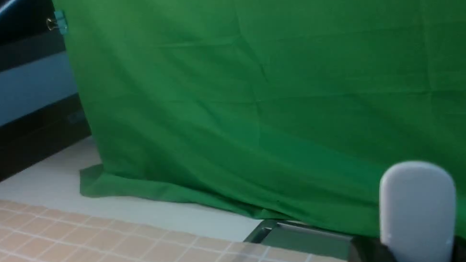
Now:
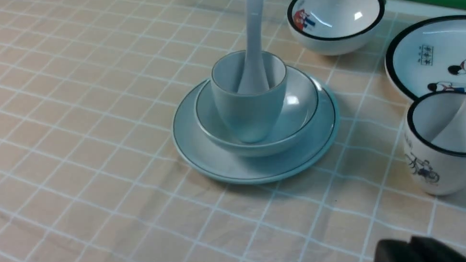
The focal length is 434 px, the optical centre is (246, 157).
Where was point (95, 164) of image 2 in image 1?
out of view
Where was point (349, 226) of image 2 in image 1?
out of view
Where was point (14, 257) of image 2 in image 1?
out of view
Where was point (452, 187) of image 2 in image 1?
out of view
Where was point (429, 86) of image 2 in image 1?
out of view
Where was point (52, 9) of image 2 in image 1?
out of view
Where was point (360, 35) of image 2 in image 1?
out of view
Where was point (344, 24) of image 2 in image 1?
out of view
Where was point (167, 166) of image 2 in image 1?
out of view
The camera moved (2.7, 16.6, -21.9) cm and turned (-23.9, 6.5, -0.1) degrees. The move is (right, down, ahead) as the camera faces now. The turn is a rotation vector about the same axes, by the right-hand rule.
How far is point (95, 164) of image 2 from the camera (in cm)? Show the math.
Same point in image 1: out of view, so can't triangulate
Depth by eye ≈ 48.0 cm
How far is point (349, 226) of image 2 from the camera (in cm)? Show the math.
Same point in image 1: out of view, so can't triangulate
Depth by eye ≈ 39.5 cm
